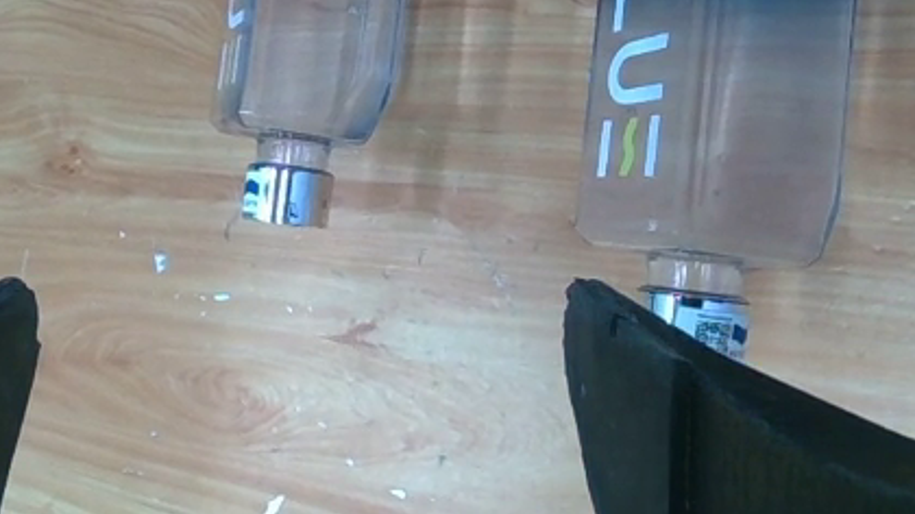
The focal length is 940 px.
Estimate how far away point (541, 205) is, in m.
0.395
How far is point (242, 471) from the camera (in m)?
0.445
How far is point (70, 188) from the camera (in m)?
0.511
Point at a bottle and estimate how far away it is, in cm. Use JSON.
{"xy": [720, 79], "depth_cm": 27.2}
